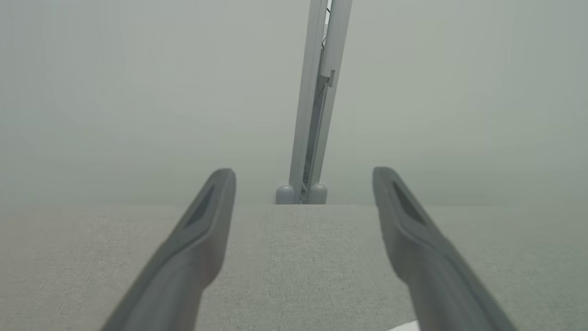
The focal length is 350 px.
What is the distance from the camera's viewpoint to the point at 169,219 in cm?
43.5

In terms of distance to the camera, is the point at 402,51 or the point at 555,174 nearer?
the point at 402,51

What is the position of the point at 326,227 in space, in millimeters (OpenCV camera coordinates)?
(41, 79, 441)

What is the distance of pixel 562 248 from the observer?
17.49 inches

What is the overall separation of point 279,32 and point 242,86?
0.401 feet

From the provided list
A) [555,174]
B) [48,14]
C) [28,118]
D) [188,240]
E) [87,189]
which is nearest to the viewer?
[188,240]

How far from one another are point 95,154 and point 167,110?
171mm

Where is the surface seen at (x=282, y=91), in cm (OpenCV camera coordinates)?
(-2.1, -14.4, 67.1)

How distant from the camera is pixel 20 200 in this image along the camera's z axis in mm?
714

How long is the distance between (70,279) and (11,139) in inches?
19.01

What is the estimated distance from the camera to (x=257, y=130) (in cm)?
70.3

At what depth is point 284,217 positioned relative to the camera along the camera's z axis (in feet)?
1.505

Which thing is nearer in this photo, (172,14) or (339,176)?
(172,14)

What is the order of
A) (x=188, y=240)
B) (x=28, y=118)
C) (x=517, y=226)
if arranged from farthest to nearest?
(x=28, y=118)
(x=517, y=226)
(x=188, y=240)

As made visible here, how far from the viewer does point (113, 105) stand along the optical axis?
0.647 m

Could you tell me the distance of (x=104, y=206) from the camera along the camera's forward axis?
0.466 meters

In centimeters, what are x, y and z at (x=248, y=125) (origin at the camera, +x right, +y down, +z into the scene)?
(-9.1, -7.9, 69.6)

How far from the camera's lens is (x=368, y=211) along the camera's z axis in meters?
0.491

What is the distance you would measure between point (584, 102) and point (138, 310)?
99.9cm

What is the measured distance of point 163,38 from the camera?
0.601 meters

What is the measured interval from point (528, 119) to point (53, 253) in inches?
35.51

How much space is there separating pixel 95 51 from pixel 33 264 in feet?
1.305
